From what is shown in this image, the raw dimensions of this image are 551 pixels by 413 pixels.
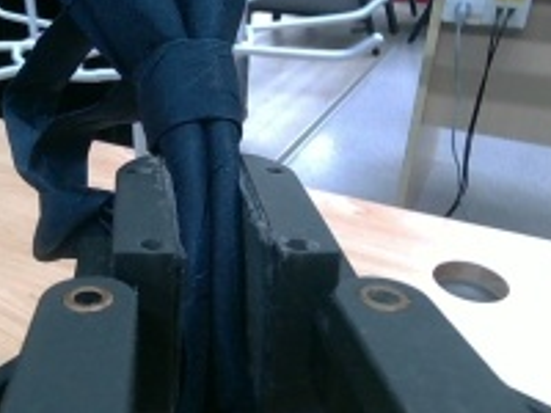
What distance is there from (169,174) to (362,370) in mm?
45

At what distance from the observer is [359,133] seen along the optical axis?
2366 millimetres

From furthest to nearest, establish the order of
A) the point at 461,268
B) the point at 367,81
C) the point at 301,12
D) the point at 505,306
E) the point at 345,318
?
the point at 301,12
the point at 367,81
the point at 461,268
the point at 505,306
the point at 345,318

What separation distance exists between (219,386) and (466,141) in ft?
5.117

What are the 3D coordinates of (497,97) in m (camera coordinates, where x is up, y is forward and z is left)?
(0.254, 1.493, -0.497)

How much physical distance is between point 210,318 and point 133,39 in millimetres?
53

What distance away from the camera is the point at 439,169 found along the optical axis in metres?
1.788

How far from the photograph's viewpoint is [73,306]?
0.066 metres

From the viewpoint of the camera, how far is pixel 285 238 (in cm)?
8.0

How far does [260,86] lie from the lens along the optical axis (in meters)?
2.787

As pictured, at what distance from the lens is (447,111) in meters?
1.551

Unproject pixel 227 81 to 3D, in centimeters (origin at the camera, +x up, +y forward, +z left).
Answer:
(2.2, 10.5, 0.9)

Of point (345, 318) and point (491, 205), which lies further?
point (491, 205)

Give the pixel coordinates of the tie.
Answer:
[196,94]

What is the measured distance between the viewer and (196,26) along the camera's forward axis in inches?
4.31

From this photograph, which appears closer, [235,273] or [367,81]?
[235,273]

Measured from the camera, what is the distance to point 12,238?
460 mm

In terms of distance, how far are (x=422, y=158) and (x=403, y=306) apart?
169.1 centimetres
